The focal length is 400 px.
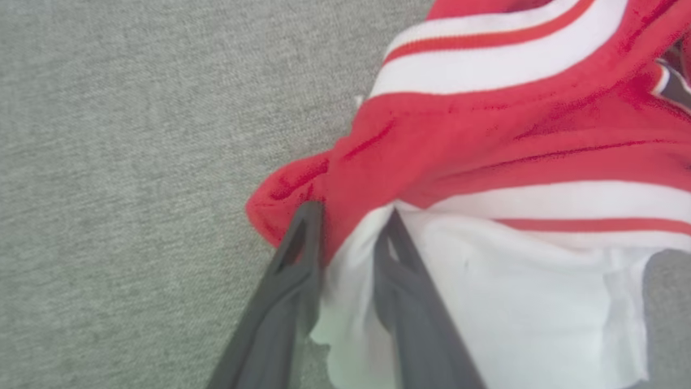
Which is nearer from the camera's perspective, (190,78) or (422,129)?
(422,129)

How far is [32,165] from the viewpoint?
0.13 metres

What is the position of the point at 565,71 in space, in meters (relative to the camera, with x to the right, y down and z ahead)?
(0.058, -0.033, 0.101)

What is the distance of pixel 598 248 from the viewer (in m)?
0.11

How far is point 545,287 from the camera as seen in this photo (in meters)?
0.11

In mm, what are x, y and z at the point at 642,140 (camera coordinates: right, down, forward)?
(87, -16, 111)

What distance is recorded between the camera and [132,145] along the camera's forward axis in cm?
13.2

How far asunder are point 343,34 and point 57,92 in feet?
0.33

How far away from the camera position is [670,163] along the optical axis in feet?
0.37

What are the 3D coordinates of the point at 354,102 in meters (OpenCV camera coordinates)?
(0.003, -0.031, 0.136)

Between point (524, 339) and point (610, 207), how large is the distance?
1.77 inches

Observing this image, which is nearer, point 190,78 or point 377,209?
point 377,209

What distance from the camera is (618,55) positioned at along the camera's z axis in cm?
10.7

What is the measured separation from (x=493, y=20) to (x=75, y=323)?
0.15 meters

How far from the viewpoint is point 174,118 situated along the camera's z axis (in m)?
0.13

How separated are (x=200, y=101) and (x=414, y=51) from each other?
75mm

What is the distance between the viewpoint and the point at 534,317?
113mm

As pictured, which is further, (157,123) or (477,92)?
(157,123)

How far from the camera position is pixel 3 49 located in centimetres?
13.9

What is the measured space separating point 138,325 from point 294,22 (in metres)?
0.11

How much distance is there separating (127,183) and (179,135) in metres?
0.02
